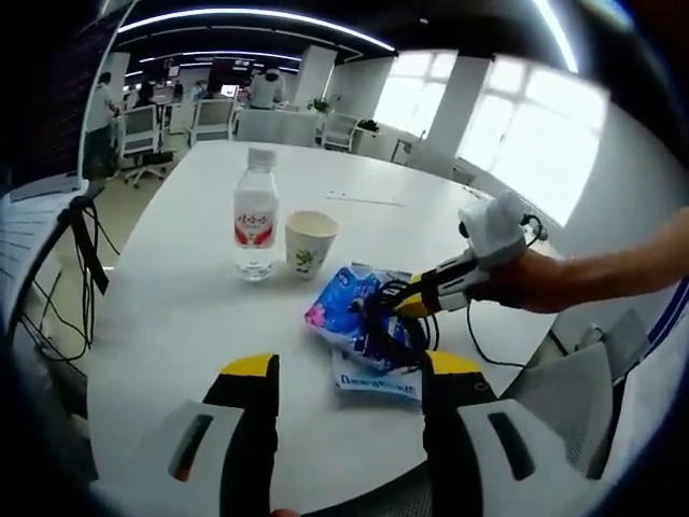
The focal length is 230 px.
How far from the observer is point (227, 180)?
0.51 m

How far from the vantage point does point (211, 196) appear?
0.43m

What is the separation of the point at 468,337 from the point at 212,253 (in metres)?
0.43

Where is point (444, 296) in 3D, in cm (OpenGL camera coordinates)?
(10.6, -4.5, -24.2)

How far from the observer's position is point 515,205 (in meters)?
0.18

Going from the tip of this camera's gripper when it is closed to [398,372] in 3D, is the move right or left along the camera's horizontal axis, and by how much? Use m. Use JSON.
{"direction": "right", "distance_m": 0.057}

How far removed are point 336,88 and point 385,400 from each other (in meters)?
6.46

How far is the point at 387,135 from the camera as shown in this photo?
359.9 centimetres

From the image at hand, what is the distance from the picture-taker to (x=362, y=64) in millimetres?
4188

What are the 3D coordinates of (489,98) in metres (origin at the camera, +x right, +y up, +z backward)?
(1.821, 2.092, -2.035)

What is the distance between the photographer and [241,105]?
2196mm

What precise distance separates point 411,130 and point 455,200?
3.08 metres

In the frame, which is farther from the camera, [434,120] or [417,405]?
[434,120]

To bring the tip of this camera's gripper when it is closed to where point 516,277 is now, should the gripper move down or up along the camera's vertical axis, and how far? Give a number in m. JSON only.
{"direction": "up", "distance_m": 0.028}

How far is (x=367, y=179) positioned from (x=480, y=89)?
9.260ft

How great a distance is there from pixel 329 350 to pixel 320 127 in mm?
3419

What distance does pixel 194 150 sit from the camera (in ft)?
2.16

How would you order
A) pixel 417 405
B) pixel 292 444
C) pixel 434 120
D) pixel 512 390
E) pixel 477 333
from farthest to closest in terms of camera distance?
pixel 434 120 → pixel 477 333 → pixel 512 390 → pixel 417 405 → pixel 292 444

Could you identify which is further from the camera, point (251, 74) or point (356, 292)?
point (251, 74)

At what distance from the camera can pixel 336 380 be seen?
0.20 m

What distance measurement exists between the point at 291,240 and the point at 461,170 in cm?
283.3

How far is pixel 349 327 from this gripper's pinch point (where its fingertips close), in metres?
0.12

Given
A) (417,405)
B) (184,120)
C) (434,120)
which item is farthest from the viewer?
(184,120)

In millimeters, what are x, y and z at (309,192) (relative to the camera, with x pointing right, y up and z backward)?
(-111, 171, -578)

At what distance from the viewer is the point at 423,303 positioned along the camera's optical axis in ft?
0.85

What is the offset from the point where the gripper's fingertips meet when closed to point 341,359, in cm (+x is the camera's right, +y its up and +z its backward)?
(-0.8, -5.8, -10.0)

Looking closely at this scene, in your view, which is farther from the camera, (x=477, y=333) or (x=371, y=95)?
(x=371, y=95)
